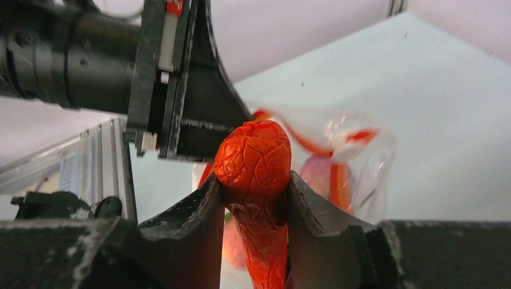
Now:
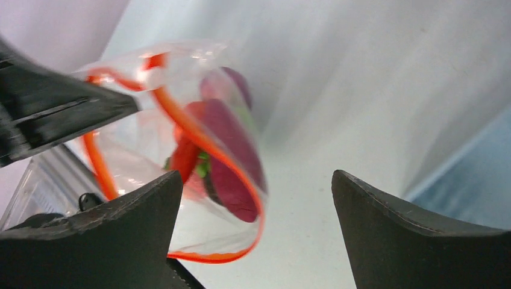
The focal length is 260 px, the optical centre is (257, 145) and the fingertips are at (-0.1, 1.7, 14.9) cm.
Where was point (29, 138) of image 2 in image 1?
[179, 142]
